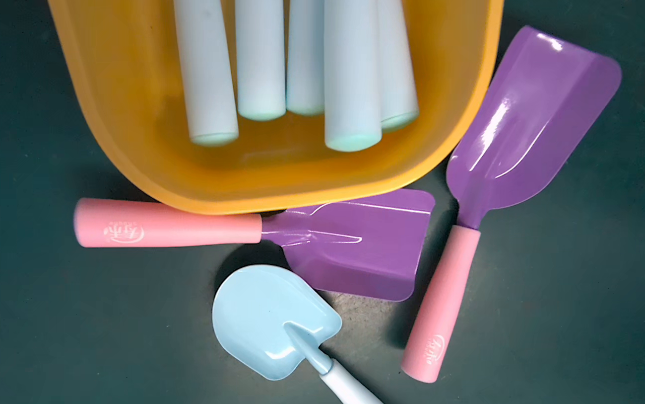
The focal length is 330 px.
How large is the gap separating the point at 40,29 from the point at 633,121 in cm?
35.7

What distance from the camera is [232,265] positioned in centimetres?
21.9

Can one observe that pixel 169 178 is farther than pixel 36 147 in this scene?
No

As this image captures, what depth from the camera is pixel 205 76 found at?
0.164m

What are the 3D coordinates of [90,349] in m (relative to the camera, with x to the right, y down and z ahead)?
(-0.169, 0.100, 0.212)

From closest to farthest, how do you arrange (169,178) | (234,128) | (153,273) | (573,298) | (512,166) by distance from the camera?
1. (169,178)
2. (234,128)
3. (153,273)
4. (512,166)
5. (573,298)

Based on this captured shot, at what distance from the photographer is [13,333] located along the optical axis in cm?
19.8

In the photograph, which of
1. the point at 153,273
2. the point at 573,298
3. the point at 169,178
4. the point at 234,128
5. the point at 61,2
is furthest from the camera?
the point at 573,298

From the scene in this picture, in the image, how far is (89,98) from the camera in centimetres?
12.2

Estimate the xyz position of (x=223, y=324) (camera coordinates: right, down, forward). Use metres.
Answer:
(-0.068, 0.078, 0.212)

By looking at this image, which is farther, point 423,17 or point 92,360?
point 92,360

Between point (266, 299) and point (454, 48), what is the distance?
165mm

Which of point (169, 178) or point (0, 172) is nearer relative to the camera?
point (169, 178)

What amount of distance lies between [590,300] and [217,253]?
0.292m

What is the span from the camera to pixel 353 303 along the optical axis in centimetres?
24.5

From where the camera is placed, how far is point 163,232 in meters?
0.180

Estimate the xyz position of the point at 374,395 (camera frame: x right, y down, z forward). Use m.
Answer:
(0.043, 0.153, 0.271)

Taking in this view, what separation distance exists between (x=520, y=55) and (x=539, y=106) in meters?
0.032

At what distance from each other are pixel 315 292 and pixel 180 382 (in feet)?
0.424

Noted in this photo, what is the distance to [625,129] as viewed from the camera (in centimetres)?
25.1

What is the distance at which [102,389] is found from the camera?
0.728 feet

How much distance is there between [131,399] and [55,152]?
17.8 cm

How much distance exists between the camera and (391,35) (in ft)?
0.550
